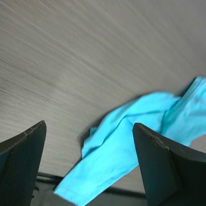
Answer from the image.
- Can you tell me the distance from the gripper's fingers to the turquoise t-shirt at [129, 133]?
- Approximately 10.3in.
